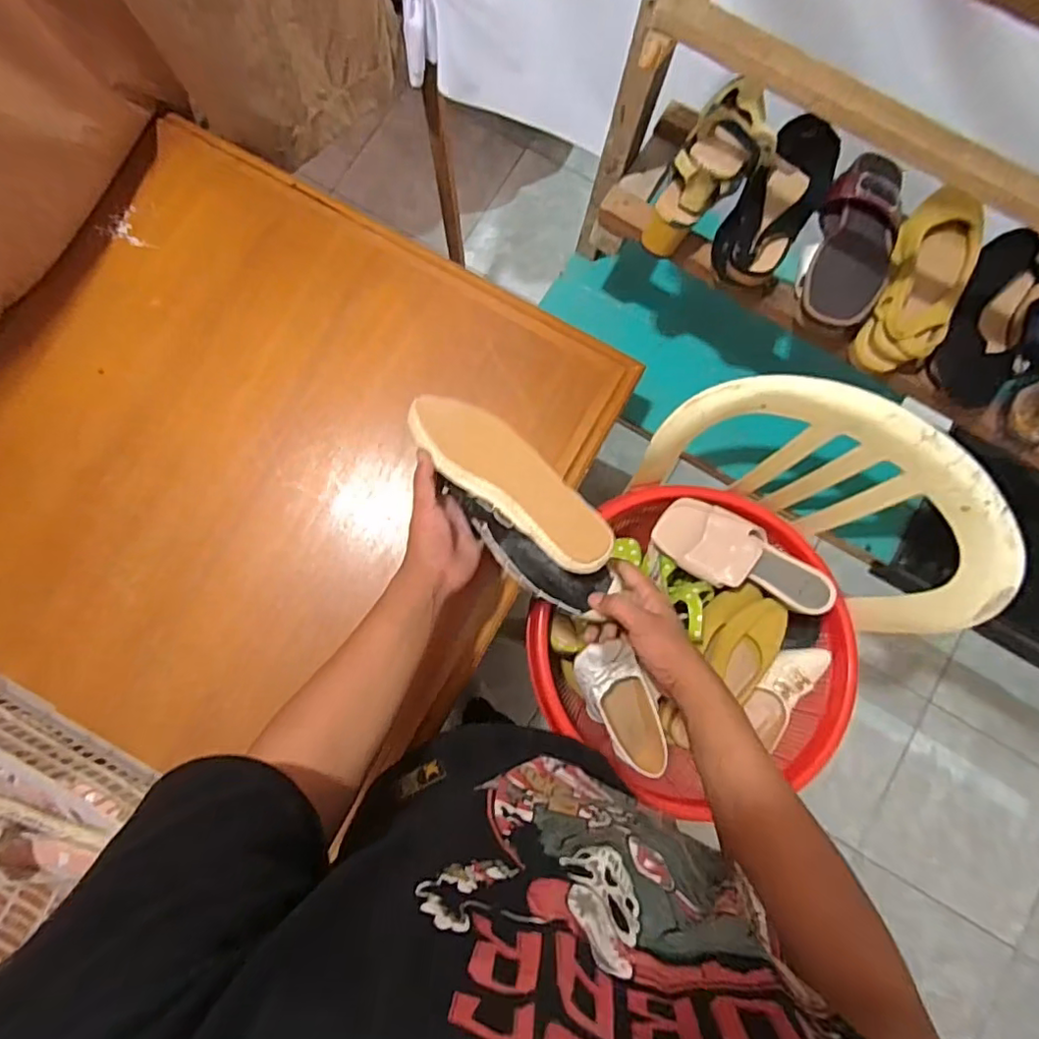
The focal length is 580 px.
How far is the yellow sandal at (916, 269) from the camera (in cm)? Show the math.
Edge pixels: (960, 189), (878, 376)
True size ≈ 23.1 cm
Apparent size = √((960 − 878)² + (376 − 189)²) = 204 px
Depth = focal length × true size / apparent size = 580 × 23.1 / 204 = 65.7 cm
